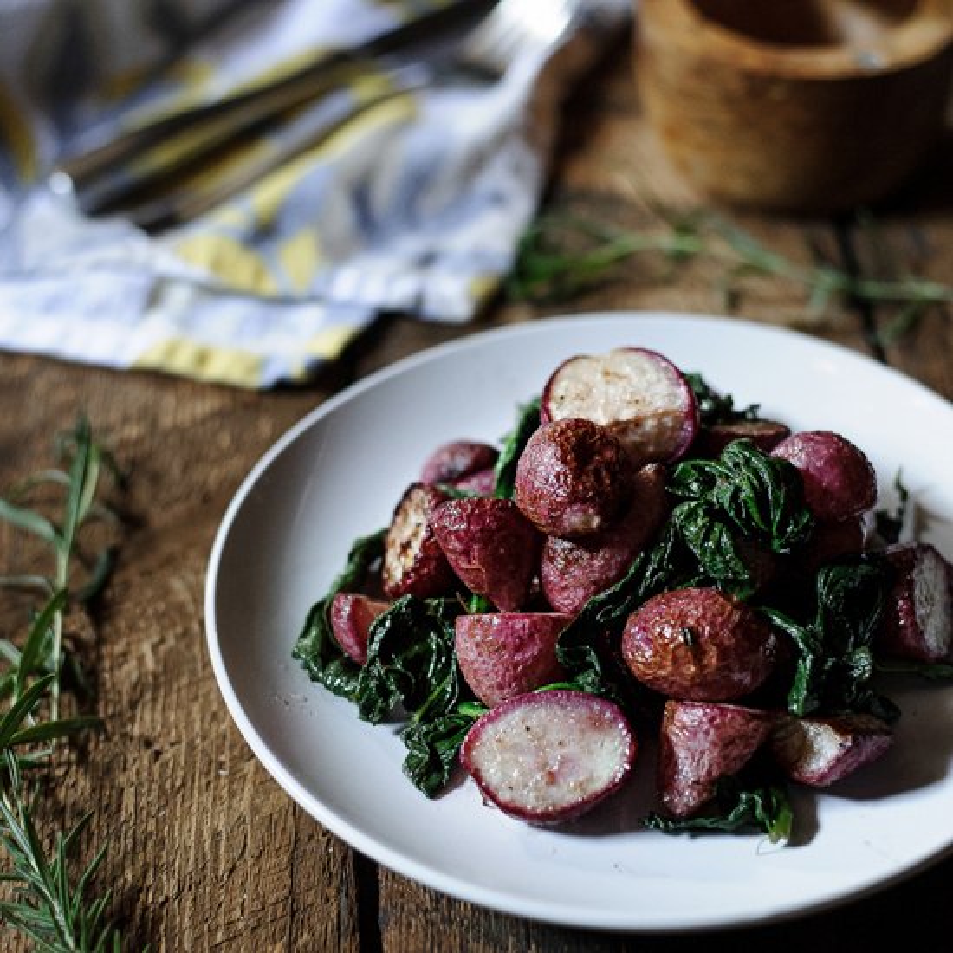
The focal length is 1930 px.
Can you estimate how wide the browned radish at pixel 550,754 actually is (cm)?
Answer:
About 2.8 centimetres
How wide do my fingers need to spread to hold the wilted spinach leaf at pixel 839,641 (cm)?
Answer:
About 2.5 centimetres
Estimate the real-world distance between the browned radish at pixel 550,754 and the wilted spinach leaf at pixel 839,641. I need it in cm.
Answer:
About 7.0 centimetres
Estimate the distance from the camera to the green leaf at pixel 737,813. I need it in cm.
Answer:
About 40.6 centimetres
